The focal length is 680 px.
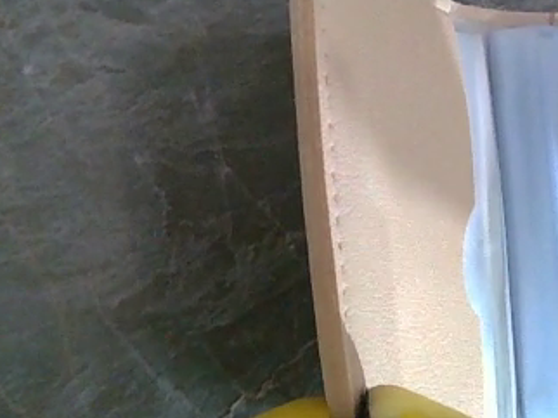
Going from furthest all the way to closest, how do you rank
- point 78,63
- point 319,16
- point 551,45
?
1. point 551,45
2. point 78,63
3. point 319,16

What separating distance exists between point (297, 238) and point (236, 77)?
0.03 m

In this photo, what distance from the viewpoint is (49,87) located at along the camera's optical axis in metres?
0.10

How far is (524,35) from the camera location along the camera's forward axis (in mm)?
141

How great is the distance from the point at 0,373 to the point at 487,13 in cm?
11.4

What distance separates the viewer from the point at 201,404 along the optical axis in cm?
11.4

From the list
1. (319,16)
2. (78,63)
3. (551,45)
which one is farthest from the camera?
(551,45)

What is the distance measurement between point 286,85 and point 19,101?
0.146 feet

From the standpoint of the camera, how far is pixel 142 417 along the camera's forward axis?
4.32 inches

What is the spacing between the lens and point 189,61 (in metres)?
0.11

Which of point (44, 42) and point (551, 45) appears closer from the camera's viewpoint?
point (44, 42)

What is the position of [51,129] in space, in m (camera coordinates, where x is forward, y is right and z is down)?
(0.103, -0.033, -0.012)

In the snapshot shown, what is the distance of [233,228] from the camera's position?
0.384 ft

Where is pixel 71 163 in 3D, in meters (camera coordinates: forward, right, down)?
(0.105, -0.030, -0.007)

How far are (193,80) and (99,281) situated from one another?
0.116 ft

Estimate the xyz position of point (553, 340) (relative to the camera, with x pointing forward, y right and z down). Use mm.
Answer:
(144, 60, 29)

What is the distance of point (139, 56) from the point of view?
4.30 inches

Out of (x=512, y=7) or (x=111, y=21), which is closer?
(x=111, y=21)

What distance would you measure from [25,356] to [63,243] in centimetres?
1.7

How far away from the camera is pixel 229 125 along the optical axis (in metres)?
0.12

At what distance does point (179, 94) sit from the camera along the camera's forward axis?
113 mm

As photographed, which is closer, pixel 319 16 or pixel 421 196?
pixel 319 16
